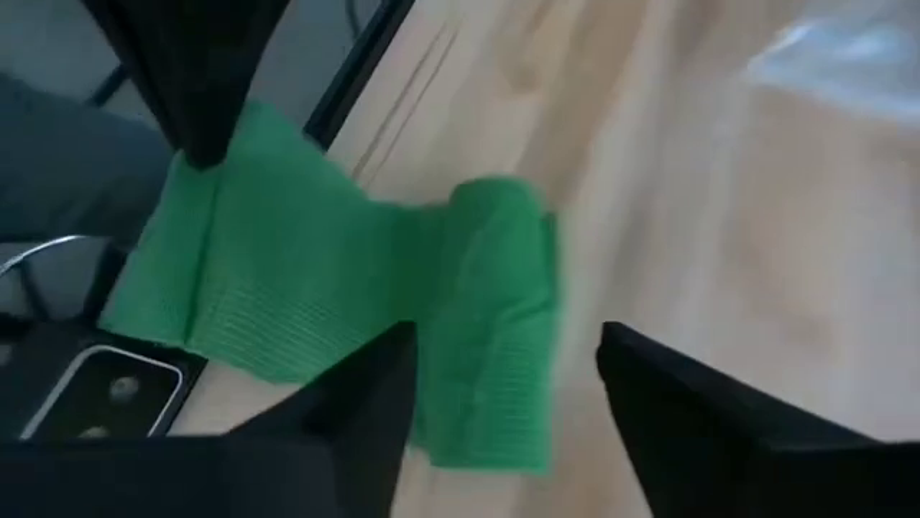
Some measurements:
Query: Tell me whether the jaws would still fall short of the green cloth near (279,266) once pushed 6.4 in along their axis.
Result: no
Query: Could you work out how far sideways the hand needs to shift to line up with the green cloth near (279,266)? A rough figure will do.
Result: 3 in left
